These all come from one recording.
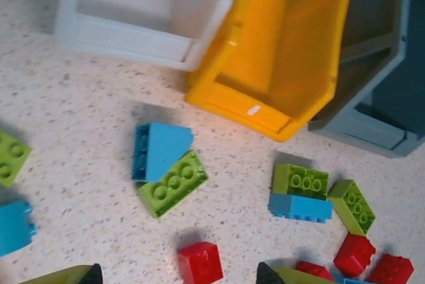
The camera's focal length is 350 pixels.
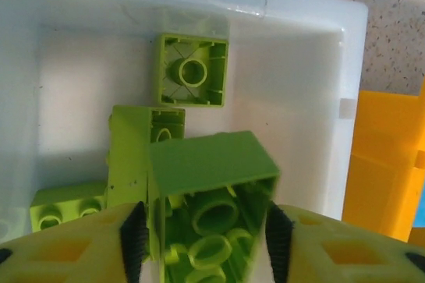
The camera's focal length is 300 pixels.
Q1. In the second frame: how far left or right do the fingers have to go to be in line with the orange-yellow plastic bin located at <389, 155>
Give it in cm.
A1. 7.5 right

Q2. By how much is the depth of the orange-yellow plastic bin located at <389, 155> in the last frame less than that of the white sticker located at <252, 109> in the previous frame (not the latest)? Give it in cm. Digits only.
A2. 19.2

